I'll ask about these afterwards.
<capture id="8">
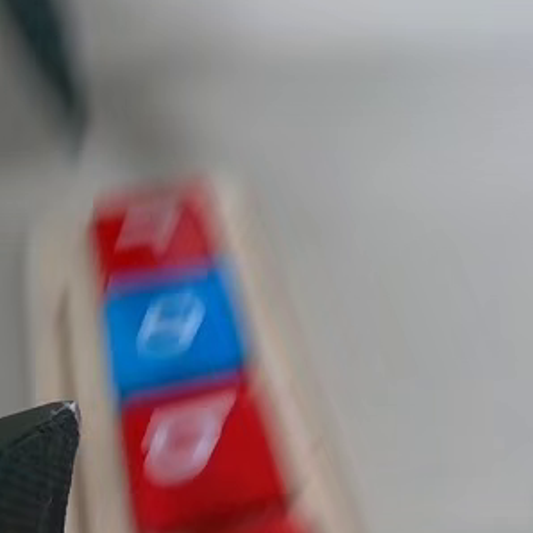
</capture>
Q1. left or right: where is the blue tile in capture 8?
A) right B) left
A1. B)

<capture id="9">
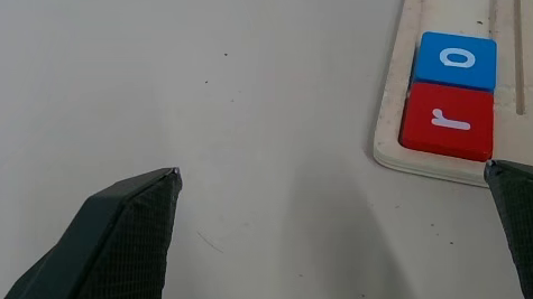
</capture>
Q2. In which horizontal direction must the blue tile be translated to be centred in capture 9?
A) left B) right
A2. A)

